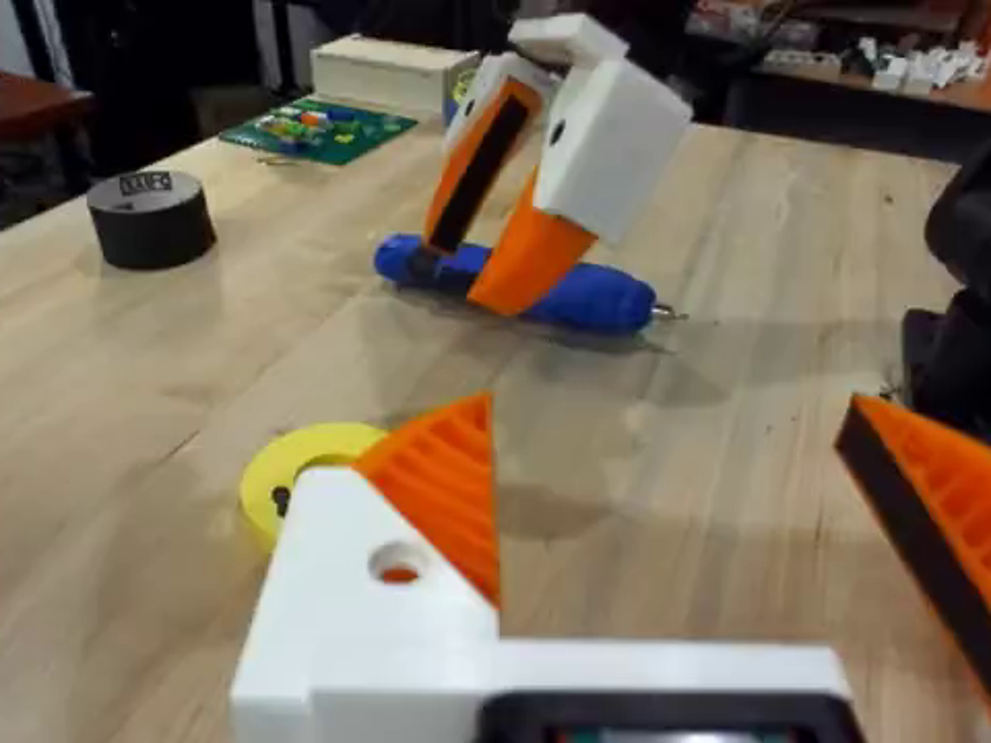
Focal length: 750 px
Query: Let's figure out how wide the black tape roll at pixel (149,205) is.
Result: 82 millimetres
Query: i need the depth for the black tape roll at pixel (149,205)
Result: 586 millimetres
